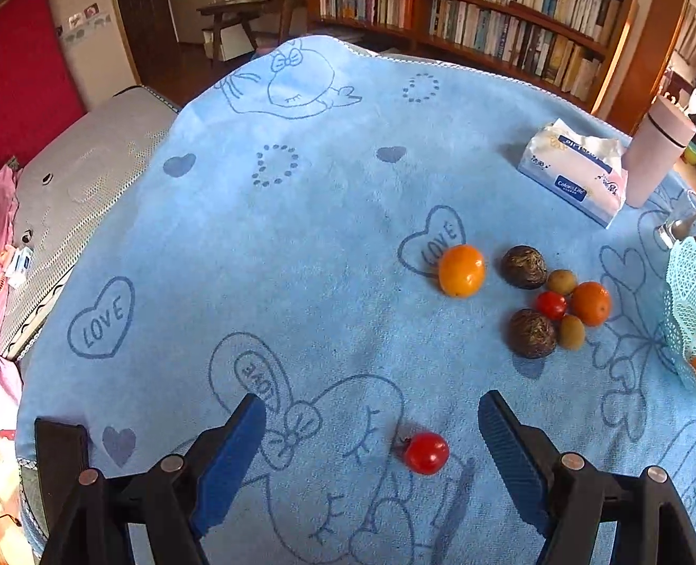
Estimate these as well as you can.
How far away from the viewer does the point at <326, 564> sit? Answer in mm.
151
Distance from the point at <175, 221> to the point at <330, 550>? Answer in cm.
29.2
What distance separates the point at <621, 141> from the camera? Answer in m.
0.342
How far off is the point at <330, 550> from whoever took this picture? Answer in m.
0.156
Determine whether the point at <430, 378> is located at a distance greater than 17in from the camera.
no
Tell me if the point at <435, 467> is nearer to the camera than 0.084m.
no
